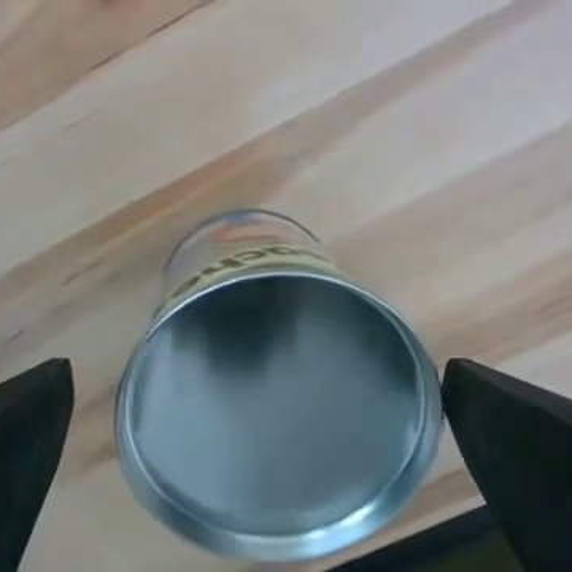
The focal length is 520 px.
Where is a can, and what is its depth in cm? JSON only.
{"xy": [277, 405], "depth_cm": 11.1}
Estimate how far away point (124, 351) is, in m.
0.211
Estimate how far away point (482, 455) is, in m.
0.094
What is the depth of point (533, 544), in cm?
8.2
